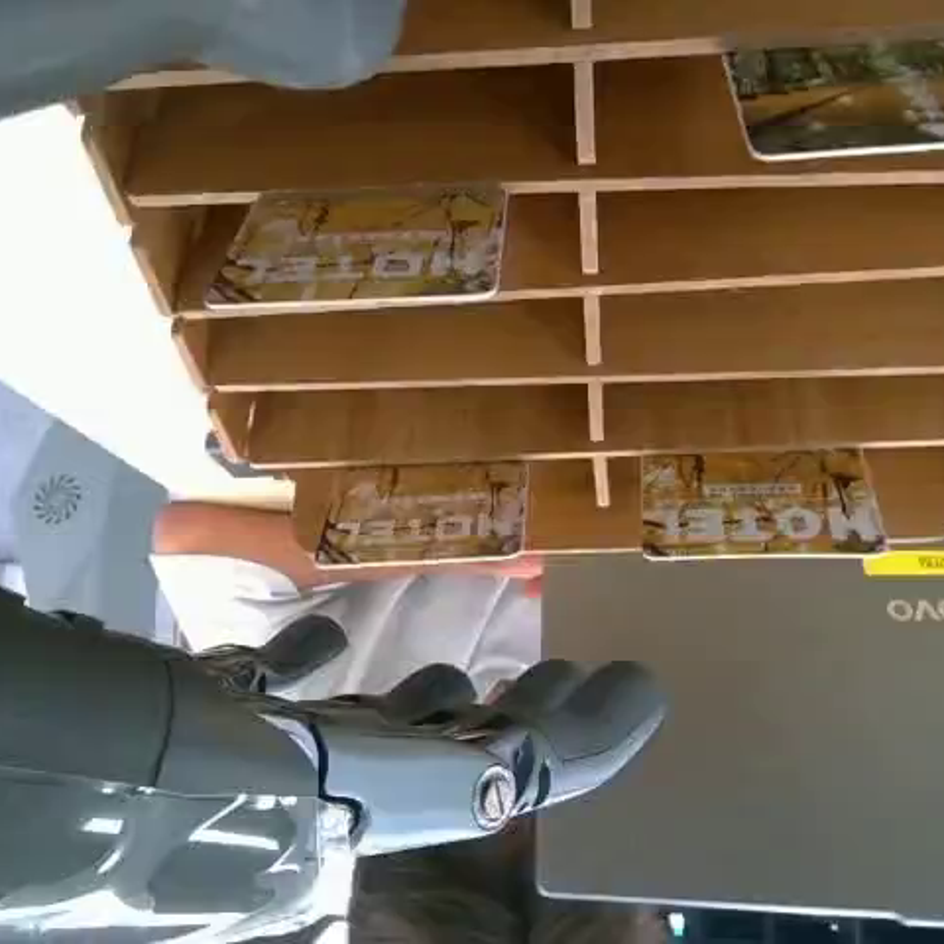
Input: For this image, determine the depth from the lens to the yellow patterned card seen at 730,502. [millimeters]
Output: The camera is 215 mm from the yellow patterned card seen at 730,502.
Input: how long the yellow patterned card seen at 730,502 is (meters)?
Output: Around 0.056 m, longest side.
